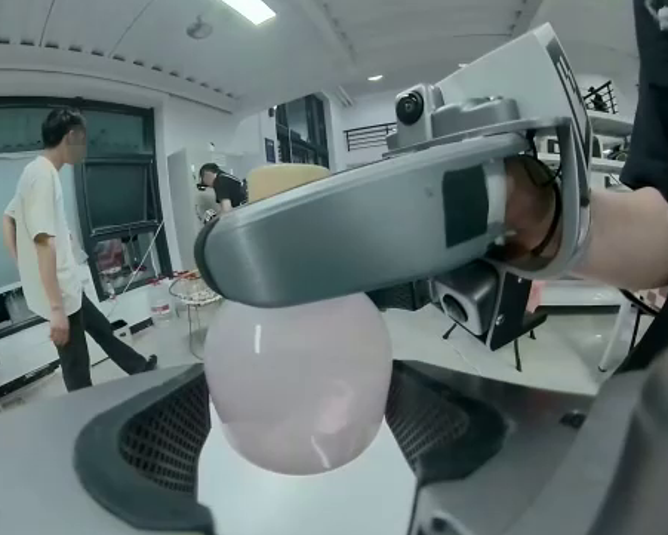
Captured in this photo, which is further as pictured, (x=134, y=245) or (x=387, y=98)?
(x=387, y=98)

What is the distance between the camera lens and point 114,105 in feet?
4.589

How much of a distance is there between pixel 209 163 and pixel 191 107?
1139 mm

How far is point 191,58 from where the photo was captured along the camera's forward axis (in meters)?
1.507

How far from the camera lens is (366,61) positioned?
6.642 feet

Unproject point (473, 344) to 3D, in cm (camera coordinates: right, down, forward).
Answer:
(107.9, 59.2, 158.5)

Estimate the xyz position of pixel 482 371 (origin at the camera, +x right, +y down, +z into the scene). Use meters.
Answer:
(0.987, 0.680, 1.307)

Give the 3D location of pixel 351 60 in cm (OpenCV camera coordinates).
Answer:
(28.1, -231.0, 195.2)

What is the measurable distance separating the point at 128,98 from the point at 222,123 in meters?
1.359

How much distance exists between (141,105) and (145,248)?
1.769 m

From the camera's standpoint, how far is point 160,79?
154.5cm

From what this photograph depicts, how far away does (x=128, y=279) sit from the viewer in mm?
1893

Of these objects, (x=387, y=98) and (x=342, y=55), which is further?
(x=387, y=98)

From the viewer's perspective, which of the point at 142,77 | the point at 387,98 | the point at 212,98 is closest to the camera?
the point at 142,77

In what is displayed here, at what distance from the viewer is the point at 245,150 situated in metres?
3.095

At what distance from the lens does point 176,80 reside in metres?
1.729

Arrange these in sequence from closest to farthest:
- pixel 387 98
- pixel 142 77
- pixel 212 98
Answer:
pixel 142 77 → pixel 212 98 → pixel 387 98

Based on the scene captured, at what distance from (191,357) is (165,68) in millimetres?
3031

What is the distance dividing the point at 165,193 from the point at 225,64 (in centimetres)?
169.8

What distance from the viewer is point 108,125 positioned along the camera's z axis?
1423 millimetres

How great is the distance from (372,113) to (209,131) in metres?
6.246

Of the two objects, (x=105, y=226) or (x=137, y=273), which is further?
(x=137, y=273)

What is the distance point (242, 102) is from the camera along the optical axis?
2637 millimetres
